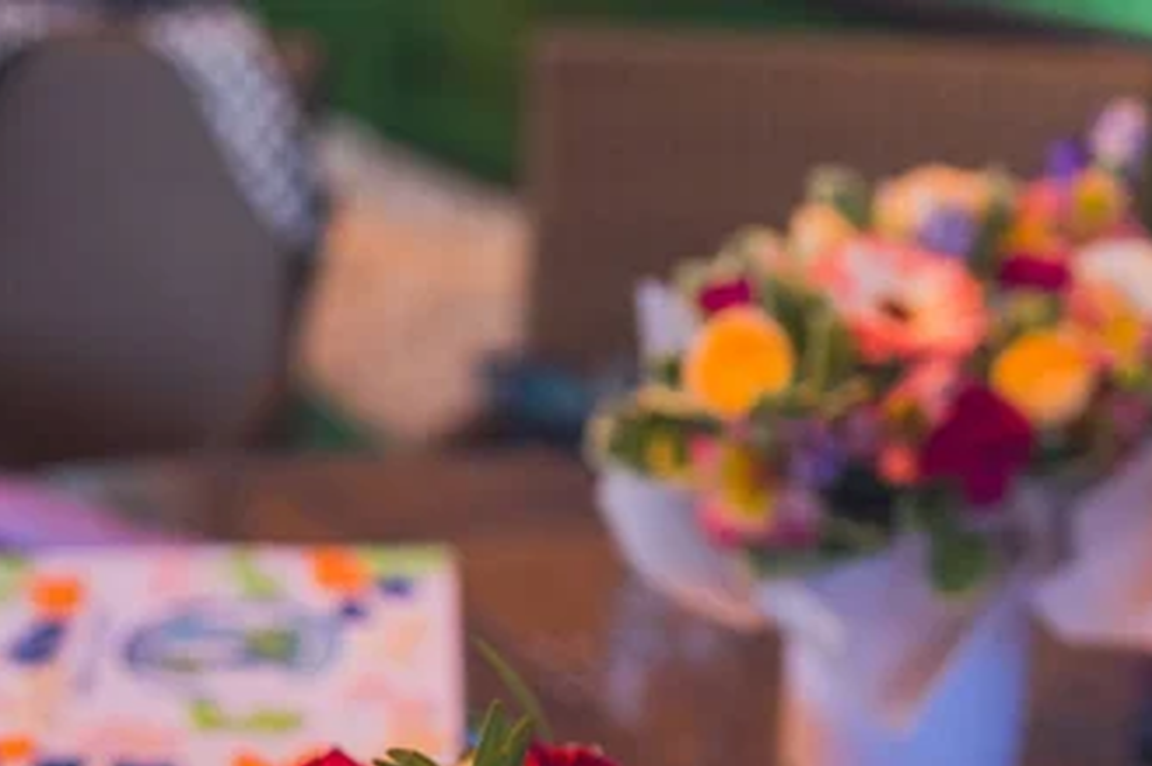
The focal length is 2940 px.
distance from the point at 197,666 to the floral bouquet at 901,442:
11.4 inches
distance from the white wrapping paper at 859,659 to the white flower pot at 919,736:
1.9 inches
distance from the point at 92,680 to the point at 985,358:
14.7 inches
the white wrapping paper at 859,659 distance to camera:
46.8 inches
